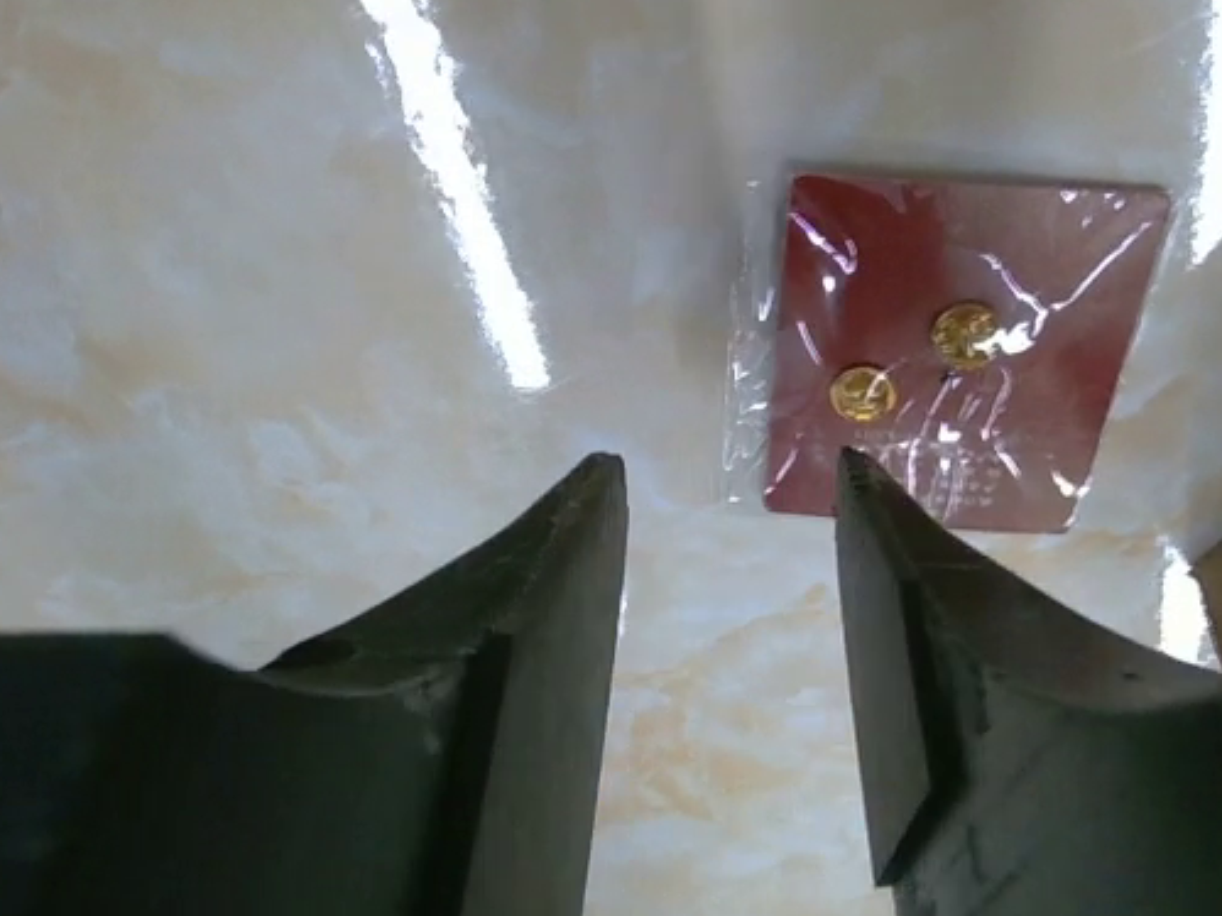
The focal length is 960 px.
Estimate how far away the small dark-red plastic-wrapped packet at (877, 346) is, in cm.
16.3
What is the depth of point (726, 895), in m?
0.263
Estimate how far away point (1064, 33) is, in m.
0.134
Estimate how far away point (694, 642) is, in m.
0.208
